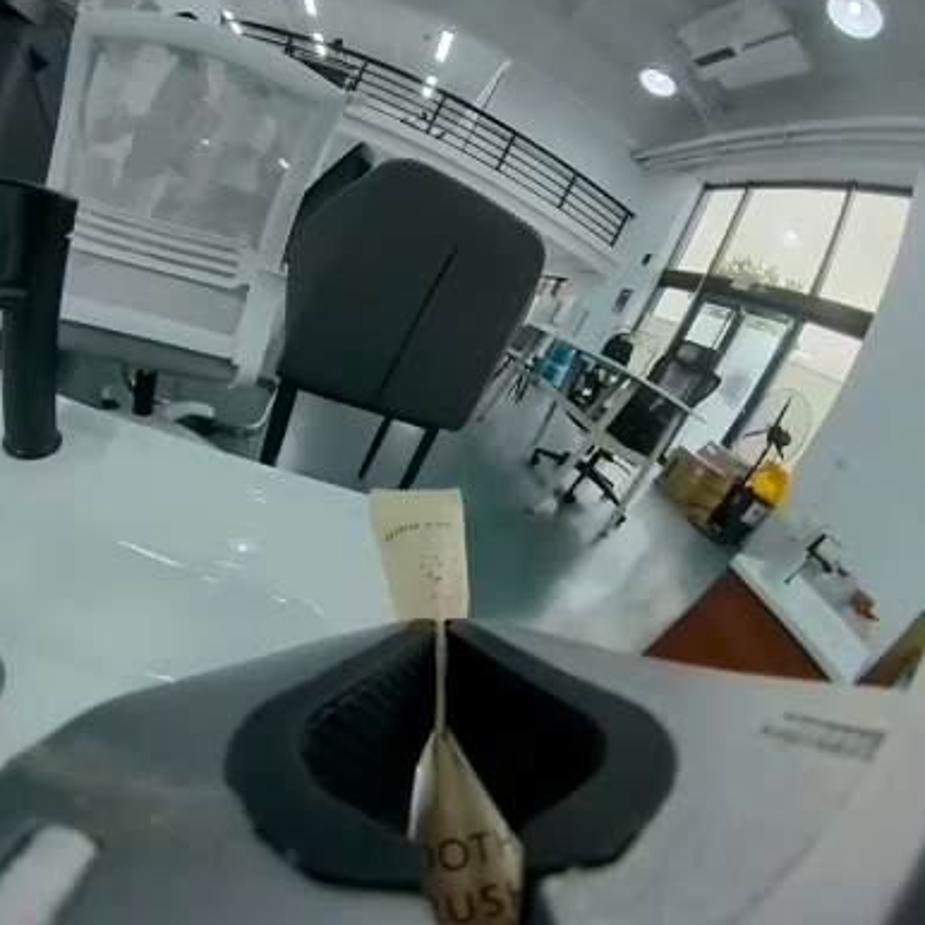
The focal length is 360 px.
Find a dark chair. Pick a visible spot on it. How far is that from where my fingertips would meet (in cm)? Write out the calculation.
Where the fingertips would meet: pixel (452, 600), depth ≈ 11.0 cm
Dark chair: pixel (408, 293), depth ≈ 51.1 cm
Ahead = object depth − fingertip depth = 51.1 − 11.0 = 40.1 cm
Right of the fingertips ≈ -3.7 cm
Down from the fingertips ≈ -26.1 cm
Total distance = √(ahead² + right² + down²) = √(40.1² + (-3.7)² + (-26.1)²) = 48.0 cm
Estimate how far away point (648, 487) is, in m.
2.757
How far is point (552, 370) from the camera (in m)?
3.710
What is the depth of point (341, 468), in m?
1.115
